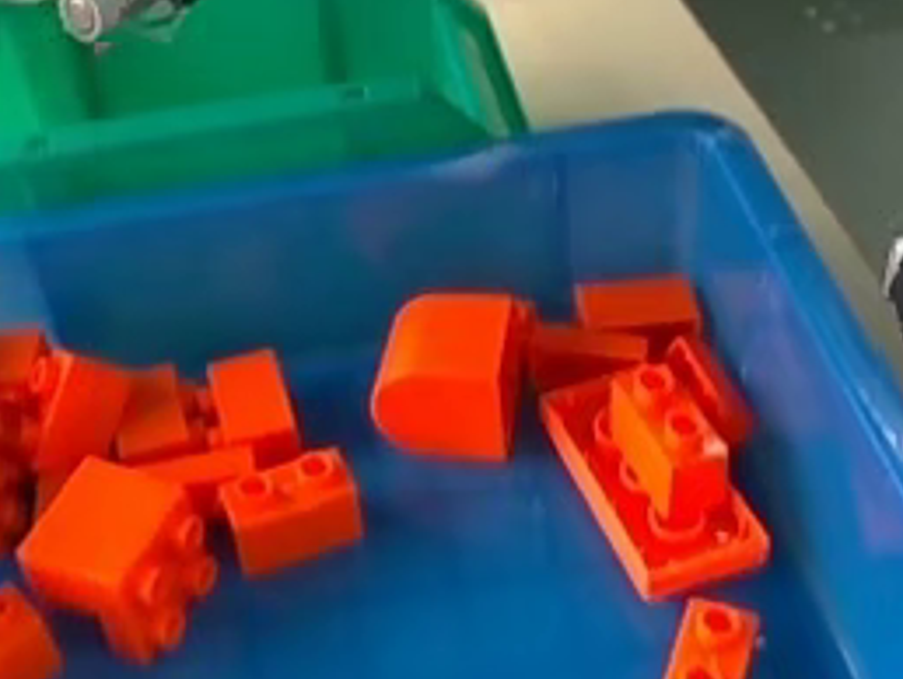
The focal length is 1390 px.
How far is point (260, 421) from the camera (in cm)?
34.2
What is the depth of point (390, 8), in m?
0.465
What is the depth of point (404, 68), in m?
0.476
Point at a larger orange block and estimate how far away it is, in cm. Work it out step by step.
Location: (446, 393)
Endpoints: (437, 456), (460, 297)
Size in the image = √((460 - 437)² + (456 - 297)²) = 161 px
Physical size ≈ 3.9 cm
Depth = focal length · physical size / size in the image = 1390 · 3.9 / 161 = 33.7 cm
